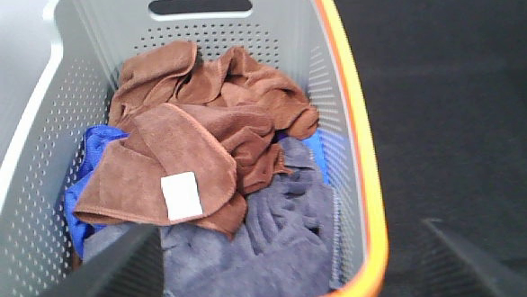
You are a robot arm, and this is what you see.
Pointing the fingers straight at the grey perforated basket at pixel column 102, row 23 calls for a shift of 7.7 in left and 0.6 in up.
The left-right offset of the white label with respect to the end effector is 3.3 in left.
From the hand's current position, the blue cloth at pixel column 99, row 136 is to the left.
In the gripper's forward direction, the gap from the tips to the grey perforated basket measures 15.9 in.
